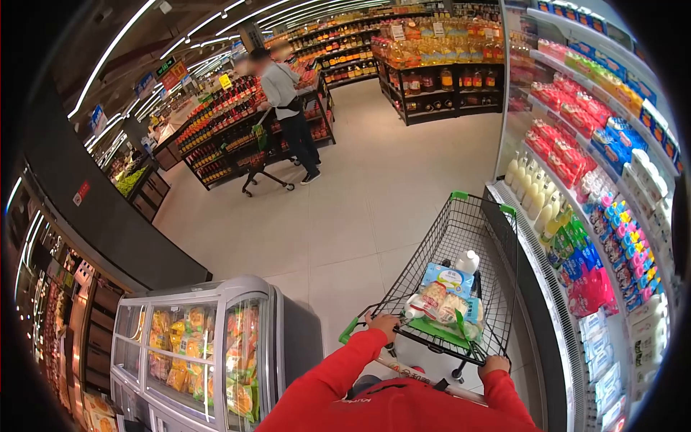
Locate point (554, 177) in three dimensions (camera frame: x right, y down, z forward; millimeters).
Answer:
(1135, -268, 809)

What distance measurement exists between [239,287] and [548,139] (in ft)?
5.780

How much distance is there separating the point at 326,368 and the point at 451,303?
2.327 feet

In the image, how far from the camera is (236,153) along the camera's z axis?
274.6 centimetres

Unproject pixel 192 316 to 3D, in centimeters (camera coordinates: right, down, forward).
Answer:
(-96.9, 55.9, 104.5)

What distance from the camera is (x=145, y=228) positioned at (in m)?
1.508

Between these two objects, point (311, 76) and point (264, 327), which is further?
point (311, 76)

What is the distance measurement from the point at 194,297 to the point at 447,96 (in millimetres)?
3301

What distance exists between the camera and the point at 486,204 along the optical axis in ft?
5.302

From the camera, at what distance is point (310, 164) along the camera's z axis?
8.494ft

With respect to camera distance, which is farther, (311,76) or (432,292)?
(311,76)

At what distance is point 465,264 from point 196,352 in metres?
1.516

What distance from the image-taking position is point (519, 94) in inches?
80.98

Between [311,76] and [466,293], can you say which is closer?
[466,293]

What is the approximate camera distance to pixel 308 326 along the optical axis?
133.7cm

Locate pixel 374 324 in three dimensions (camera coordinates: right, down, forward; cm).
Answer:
(7.5, 28.8, 60.8)

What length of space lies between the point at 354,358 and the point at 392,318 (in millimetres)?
211

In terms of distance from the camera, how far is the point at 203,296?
0.888 m

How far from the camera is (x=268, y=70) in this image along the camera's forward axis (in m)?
1.458

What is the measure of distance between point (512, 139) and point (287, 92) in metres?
1.870

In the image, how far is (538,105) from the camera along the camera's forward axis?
73.0 cm
